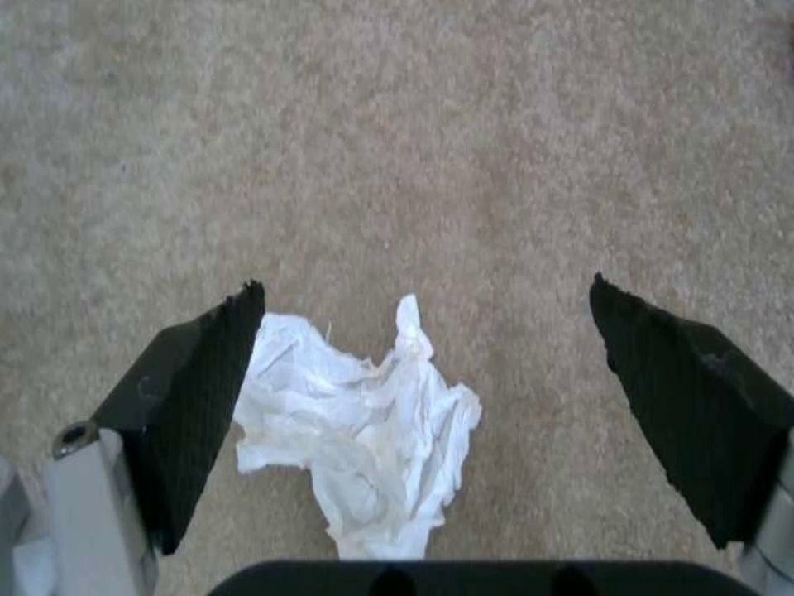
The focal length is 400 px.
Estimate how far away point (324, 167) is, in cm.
22.8
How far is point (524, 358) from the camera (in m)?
0.199
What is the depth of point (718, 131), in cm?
25.4
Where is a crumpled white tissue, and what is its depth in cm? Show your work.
Position in the image: (365, 421)
Endpoints: (236, 446), (479, 419)
Size in pixels = √((479 − 236)² + (446 − 419)²) = 244 px
Actual size ≈ 10.5 cm
Distance = focal length × actual size / size in pixels = 400 × 10.5 / 244 = 17.2 cm
